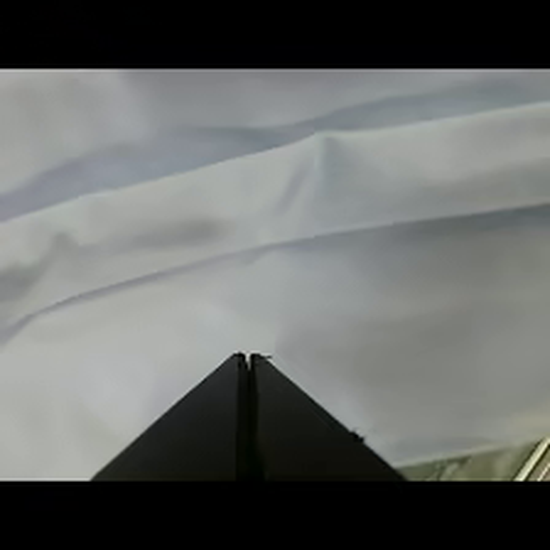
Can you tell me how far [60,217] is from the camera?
0.203 meters

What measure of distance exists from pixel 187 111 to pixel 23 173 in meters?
0.064

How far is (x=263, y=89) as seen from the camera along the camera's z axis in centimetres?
23.2

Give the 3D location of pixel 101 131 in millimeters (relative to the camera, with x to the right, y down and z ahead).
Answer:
(-54, -54, 206)

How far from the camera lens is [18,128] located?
7.55 inches

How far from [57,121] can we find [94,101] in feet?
0.048

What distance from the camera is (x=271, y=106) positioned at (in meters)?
0.234

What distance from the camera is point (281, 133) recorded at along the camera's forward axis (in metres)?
0.237

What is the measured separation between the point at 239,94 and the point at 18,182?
8.9 cm

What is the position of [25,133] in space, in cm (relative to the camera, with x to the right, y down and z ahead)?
(-7.6, -4.9, 19.3)

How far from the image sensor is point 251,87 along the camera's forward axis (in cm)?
23.0

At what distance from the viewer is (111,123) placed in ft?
0.681

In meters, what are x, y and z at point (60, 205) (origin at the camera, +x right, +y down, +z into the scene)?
(-0.067, -0.027, 0.202)

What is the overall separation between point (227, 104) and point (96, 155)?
55 mm

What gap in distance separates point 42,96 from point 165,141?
45mm

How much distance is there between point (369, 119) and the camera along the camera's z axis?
0.772ft

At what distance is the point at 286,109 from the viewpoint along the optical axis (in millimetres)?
236
